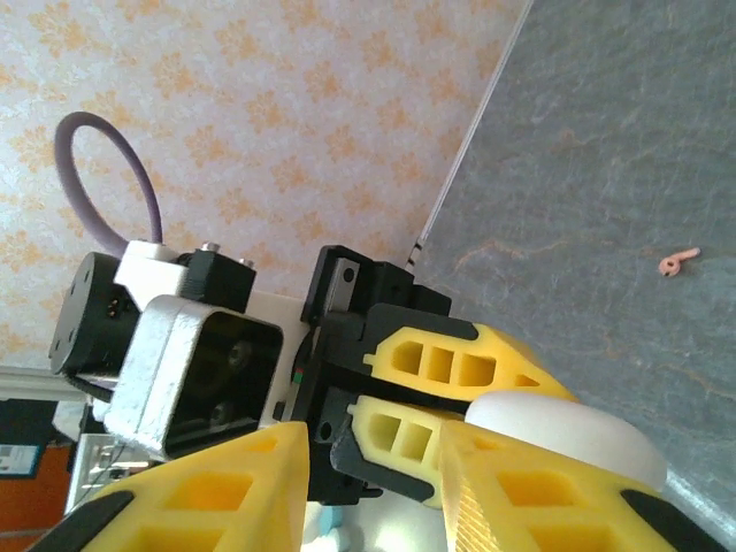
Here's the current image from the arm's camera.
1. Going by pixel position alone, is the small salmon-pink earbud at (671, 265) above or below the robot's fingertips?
above
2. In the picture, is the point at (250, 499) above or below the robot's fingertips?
below
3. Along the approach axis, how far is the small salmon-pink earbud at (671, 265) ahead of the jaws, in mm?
about 281 millimeters
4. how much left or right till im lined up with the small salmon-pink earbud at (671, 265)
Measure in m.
right: 0.258 meters
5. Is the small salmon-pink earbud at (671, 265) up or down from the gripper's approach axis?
down
